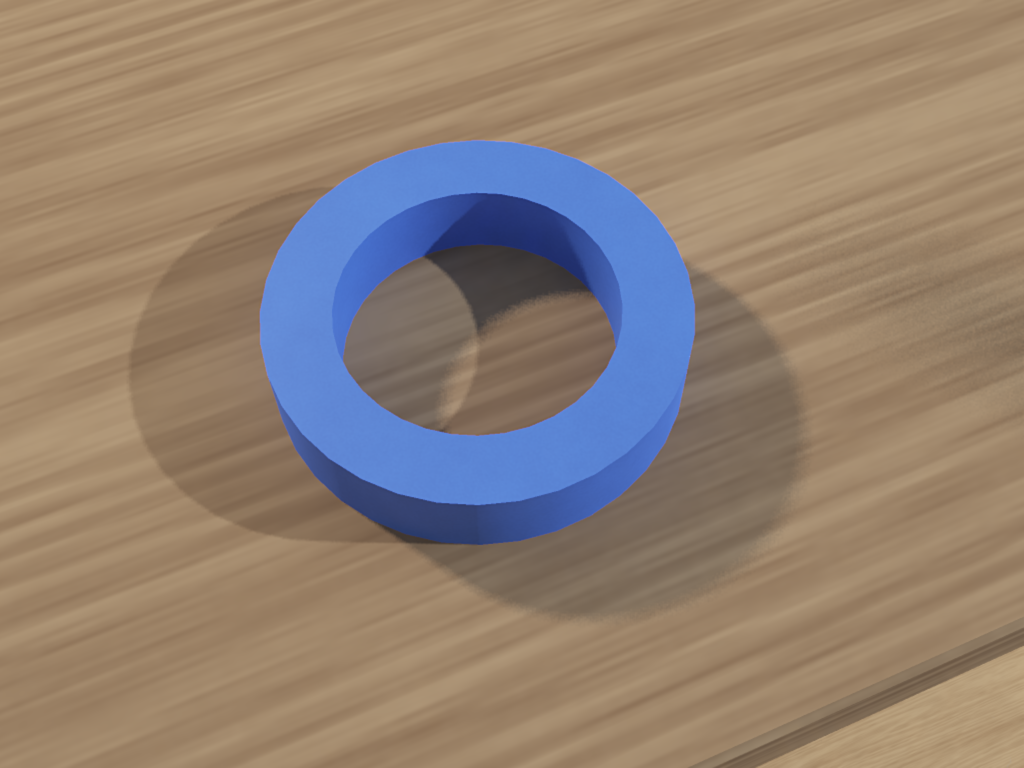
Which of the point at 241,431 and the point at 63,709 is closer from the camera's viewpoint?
the point at 63,709

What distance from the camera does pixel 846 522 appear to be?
34.0 centimetres

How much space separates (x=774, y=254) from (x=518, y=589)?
0.416ft

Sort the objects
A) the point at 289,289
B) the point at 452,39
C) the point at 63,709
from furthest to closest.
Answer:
the point at 452,39 > the point at 289,289 > the point at 63,709

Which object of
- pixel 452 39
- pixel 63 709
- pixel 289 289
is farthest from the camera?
pixel 452 39

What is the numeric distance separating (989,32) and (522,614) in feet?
0.81

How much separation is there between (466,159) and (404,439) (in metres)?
0.09

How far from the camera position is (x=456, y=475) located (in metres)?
0.32

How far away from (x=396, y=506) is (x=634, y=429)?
6.2 cm

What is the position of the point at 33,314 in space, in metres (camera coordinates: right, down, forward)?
(-0.136, -0.020, 0.375)

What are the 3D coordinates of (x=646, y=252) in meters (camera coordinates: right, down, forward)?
(0.036, -0.035, 0.354)

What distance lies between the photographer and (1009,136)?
405mm

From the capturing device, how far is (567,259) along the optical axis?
0.38 metres

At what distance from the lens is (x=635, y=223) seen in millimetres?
359

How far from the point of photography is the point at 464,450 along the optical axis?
32.5cm

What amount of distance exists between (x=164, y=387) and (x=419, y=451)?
8.3cm

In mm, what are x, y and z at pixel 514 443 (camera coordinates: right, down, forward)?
(1, 15, 326)

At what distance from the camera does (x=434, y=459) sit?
323 mm

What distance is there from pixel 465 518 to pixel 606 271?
0.08 metres

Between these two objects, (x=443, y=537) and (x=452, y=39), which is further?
(x=452, y=39)

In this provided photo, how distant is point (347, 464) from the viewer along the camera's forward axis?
32.3cm

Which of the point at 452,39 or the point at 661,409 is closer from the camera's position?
the point at 661,409

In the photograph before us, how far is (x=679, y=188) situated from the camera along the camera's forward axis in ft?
1.30
